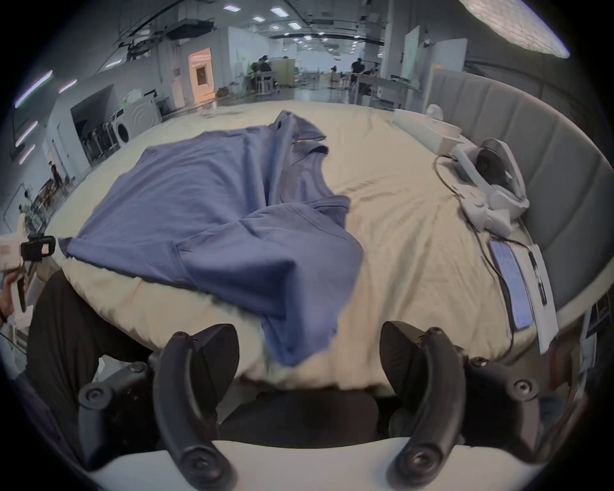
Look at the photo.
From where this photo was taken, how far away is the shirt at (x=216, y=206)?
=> ~219 mm
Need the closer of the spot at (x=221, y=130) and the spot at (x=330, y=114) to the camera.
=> the spot at (x=221, y=130)
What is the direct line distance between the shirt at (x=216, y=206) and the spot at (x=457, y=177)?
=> ~531 mm
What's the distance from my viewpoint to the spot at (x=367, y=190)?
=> ~267 mm
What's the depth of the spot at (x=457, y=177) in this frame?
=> ~338 mm
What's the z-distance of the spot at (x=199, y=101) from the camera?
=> ~4513 mm
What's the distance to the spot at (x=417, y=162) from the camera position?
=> ~356 mm
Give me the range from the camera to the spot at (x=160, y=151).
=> ~385 mm
